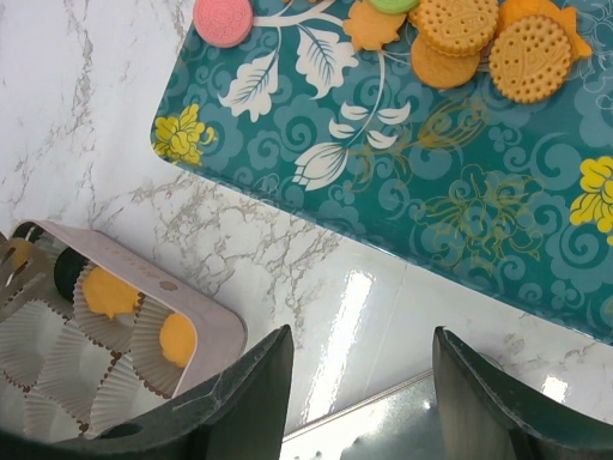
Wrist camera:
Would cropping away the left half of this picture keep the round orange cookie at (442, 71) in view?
yes
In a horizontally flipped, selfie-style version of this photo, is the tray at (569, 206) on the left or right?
left
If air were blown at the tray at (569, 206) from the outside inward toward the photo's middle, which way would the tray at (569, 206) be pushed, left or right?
left
